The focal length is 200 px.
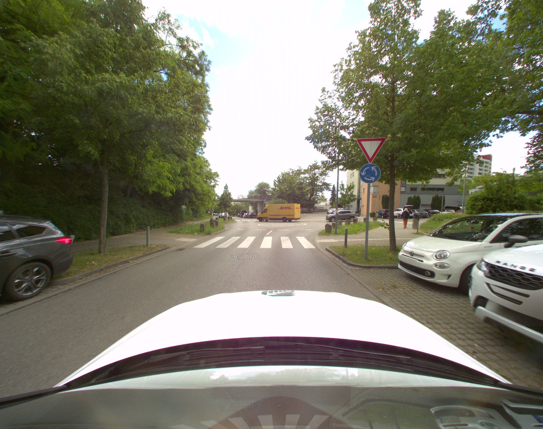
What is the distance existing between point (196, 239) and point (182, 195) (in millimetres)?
9542

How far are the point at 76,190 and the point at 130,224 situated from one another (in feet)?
9.61

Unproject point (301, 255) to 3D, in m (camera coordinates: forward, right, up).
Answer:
(7.37, 0.94, -1.50)

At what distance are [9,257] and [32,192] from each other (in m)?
7.18

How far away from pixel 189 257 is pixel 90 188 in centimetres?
752

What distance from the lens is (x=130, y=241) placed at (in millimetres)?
9205

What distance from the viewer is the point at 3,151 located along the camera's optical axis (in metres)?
5.13

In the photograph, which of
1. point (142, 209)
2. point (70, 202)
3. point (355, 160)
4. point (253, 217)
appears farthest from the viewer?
point (253, 217)

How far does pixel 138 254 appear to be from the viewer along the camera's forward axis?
676 centimetres

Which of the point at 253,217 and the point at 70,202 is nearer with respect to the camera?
the point at 70,202

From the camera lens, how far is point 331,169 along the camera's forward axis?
8.78 metres

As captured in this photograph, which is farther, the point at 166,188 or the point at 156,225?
the point at 156,225

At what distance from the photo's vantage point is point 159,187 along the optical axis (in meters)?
8.70

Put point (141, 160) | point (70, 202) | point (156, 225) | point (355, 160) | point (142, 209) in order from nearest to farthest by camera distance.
1. point (141, 160)
2. point (355, 160)
3. point (70, 202)
4. point (142, 209)
5. point (156, 225)

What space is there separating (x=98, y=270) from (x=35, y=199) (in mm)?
5406

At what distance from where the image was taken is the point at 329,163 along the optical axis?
856 centimetres

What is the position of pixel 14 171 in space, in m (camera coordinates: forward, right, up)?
(7.34, -9.43, 1.49)

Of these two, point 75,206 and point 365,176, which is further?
point 75,206

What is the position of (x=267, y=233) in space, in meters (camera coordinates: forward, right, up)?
(14.39, -0.57, -1.43)

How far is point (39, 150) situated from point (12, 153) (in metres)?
0.57

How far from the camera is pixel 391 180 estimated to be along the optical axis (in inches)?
292

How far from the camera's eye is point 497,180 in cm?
2080

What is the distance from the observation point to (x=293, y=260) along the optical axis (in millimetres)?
6608
